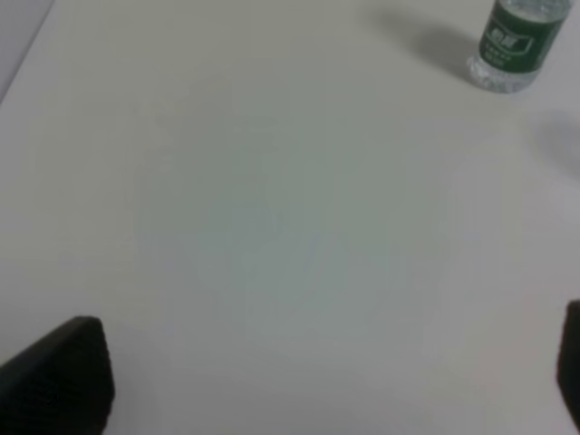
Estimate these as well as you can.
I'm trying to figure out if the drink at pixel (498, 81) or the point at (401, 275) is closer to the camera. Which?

the point at (401, 275)

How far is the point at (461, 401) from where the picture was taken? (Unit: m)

about 0.326 meters

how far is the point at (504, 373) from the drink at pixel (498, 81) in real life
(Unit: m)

about 0.234 meters

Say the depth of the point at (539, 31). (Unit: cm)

about 40.1 centimeters

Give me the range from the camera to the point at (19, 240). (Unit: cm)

about 38.9 centimeters

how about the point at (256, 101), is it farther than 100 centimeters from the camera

no

